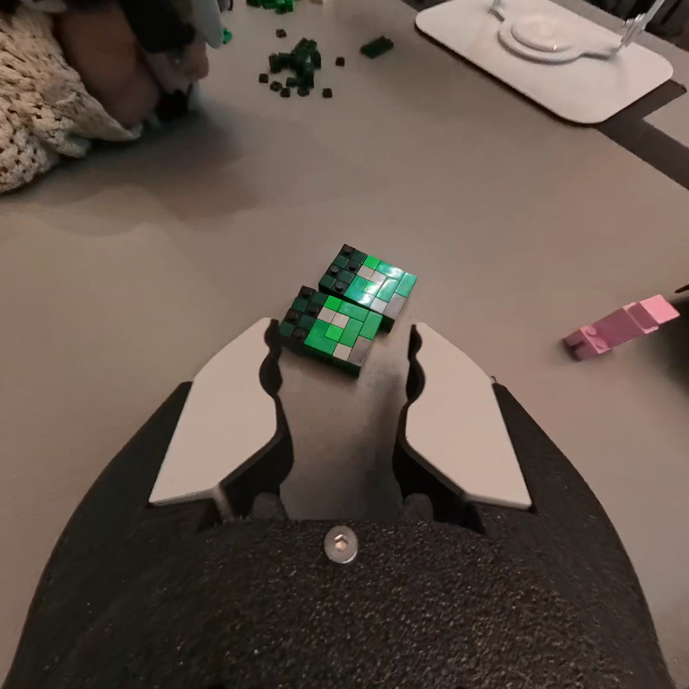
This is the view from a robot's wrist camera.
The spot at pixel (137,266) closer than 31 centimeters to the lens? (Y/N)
Y
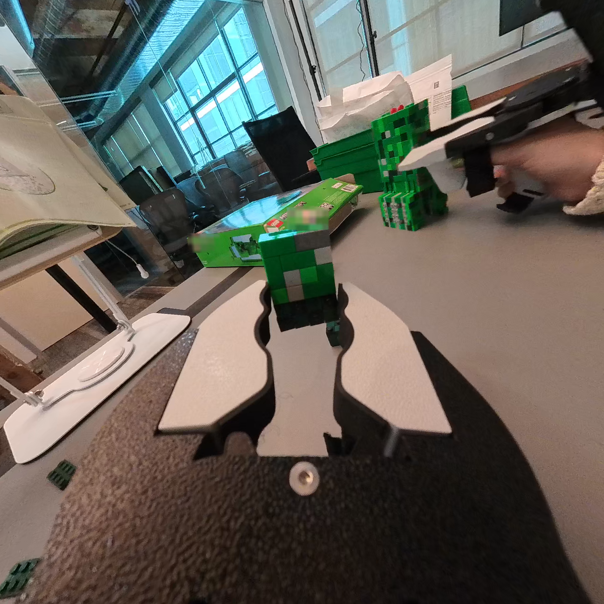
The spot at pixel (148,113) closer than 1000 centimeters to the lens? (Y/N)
Y
